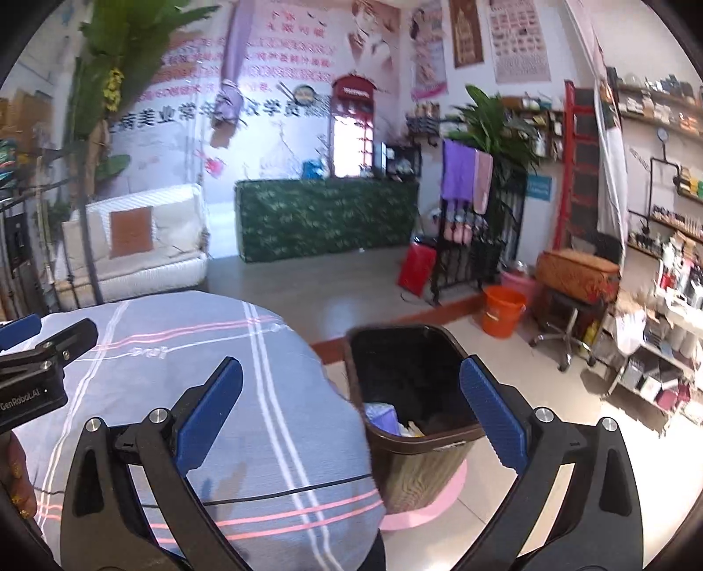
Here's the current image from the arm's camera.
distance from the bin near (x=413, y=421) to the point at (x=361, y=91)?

3.02 m

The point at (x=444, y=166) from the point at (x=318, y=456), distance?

1.42 m

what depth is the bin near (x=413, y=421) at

0.58 m

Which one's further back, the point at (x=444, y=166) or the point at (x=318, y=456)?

the point at (x=444, y=166)

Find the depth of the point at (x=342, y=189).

2.40 m

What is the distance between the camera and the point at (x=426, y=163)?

2.65 m

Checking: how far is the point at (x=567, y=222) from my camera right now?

1.36 m

